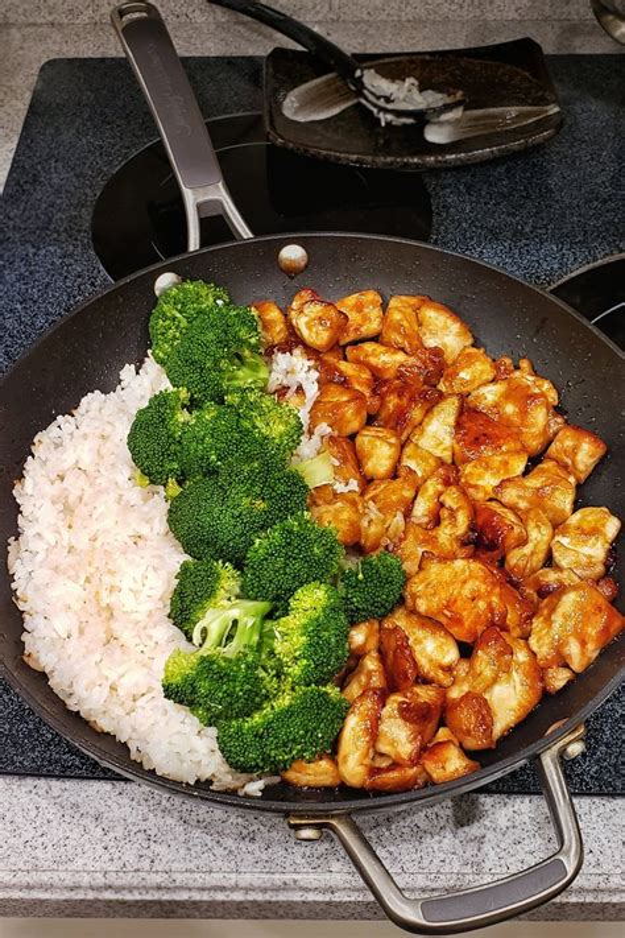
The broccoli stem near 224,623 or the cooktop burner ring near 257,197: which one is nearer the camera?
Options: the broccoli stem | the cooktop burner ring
the broccoli stem

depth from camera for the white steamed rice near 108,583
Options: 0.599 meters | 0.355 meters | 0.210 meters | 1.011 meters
0.599 meters

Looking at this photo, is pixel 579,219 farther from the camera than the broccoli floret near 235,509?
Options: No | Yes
Yes

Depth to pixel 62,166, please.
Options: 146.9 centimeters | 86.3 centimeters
86.3 centimeters

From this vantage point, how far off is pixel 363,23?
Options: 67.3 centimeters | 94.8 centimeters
94.8 centimeters

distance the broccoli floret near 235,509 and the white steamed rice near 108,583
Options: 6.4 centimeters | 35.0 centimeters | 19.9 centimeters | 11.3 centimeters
6.4 centimeters

